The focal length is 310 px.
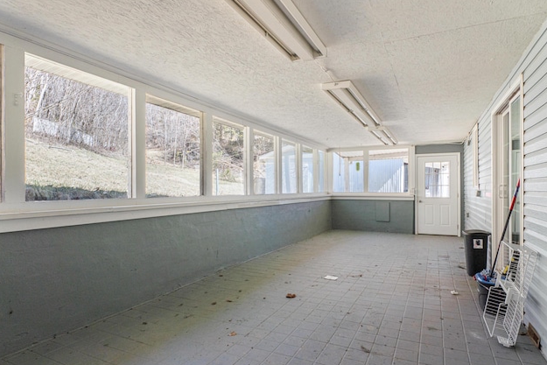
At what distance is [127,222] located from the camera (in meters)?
3.22

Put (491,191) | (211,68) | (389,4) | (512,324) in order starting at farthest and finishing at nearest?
(491,191) > (211,68) > (512,324) > (389,4)

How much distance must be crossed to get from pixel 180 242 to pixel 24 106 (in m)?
2.13

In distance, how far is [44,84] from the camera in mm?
2666

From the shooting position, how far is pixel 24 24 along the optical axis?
2316 millimetres

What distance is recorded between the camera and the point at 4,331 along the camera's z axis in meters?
2.28

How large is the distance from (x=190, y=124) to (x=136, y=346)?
9.09 ft

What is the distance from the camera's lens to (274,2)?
6.44 ft

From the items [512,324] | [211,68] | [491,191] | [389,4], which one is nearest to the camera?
[389,4]

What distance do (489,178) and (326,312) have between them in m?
3.12

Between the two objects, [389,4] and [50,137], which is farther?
[50,137]

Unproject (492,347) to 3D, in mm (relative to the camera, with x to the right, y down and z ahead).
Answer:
(1684, 1274, 2402)

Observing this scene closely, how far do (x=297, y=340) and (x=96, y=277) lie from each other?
76.0 inches

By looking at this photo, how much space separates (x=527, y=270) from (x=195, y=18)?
3.24m

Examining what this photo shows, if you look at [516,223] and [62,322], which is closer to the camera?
[62,322]

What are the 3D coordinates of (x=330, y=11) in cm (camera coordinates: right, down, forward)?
(39, -116, 212)

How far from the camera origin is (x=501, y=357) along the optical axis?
2265 mm

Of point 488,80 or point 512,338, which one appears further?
point 488,80

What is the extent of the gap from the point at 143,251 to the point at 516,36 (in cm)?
396

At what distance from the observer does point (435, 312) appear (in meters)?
3.12

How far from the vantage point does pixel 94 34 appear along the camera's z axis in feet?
8.09

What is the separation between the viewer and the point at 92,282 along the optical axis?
9.40 ft

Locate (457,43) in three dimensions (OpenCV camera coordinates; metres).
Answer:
(1.53, -1.16, 2.60)
